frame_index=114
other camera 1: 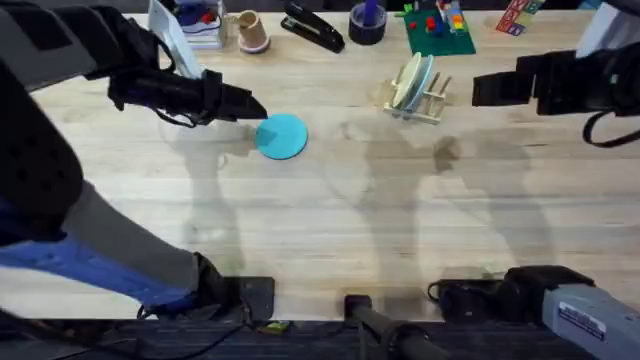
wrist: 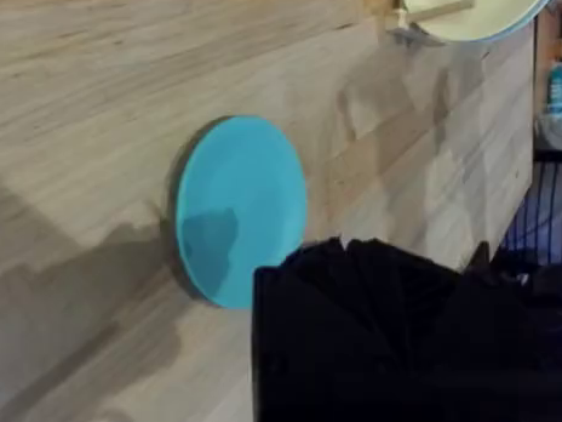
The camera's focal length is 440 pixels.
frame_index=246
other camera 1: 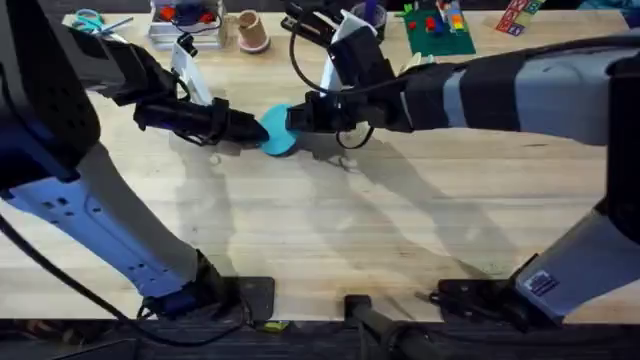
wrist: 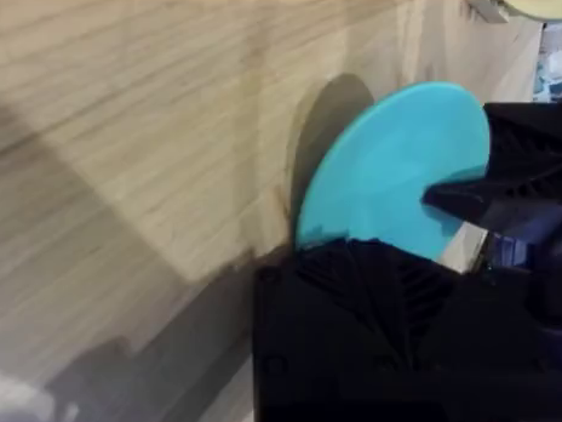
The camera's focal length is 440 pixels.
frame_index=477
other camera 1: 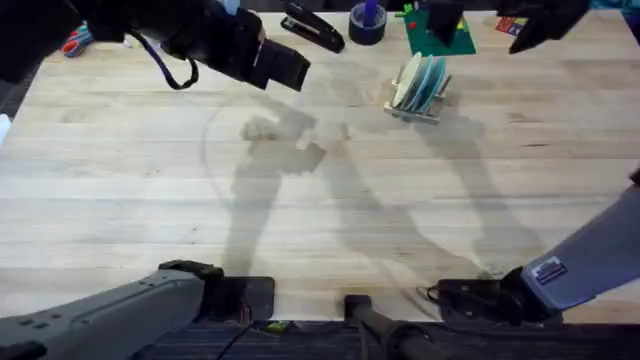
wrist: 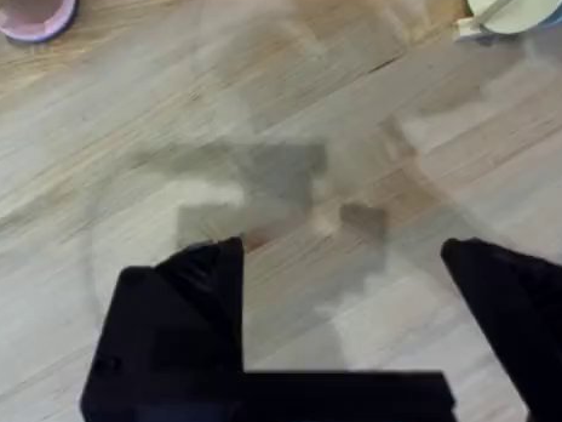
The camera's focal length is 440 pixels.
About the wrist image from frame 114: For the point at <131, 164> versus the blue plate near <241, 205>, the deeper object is the blue plate near <241, 205>.
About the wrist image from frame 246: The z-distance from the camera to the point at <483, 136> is 8.8 inches.
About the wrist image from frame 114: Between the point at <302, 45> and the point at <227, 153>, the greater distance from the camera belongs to the point at <302, 45>.
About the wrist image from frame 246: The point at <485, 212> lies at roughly 8.8 inches from the camera.
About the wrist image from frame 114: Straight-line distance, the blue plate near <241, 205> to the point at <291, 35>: 4.8 inches.
